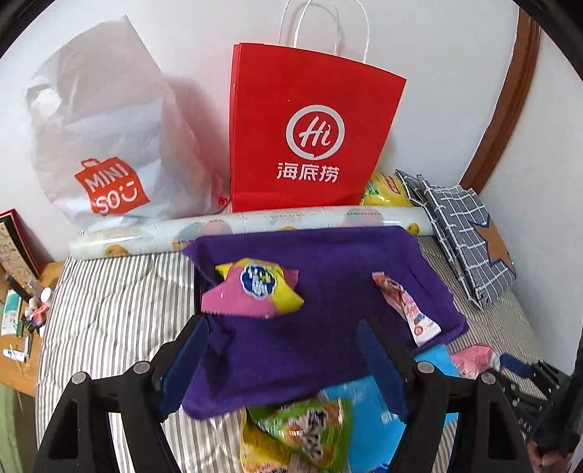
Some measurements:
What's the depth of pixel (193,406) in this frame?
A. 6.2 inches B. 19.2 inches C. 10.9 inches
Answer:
A.
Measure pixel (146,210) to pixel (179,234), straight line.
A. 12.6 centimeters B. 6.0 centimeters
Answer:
B.
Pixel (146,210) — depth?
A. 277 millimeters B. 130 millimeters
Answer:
A.
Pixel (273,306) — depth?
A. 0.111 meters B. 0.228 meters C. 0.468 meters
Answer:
B.
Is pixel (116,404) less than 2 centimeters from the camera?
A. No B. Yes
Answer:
A.
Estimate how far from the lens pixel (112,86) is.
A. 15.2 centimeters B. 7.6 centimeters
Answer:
A.
